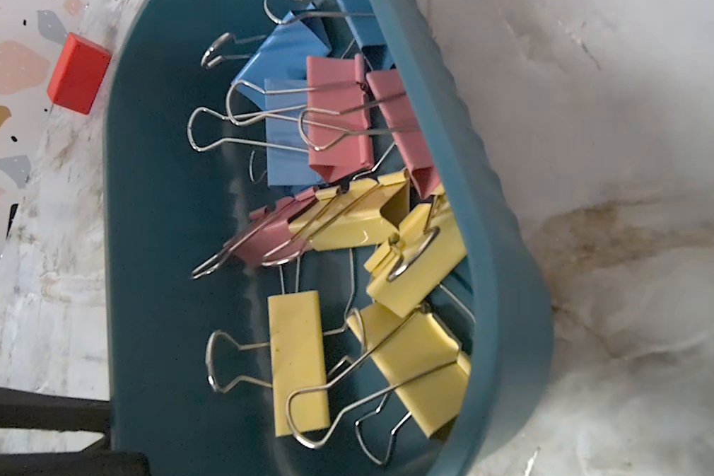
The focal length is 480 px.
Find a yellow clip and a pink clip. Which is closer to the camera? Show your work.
Yellow clip: at (420, 345), depth ≈ 16.2 cm
Pink clip: at (335, 77), depth ≈ 19.9 cm
Comparison: 16.2 < 19.9
Closer: yellow clip
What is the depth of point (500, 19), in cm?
18.8
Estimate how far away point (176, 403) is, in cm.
18.7
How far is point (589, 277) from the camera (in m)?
0.15
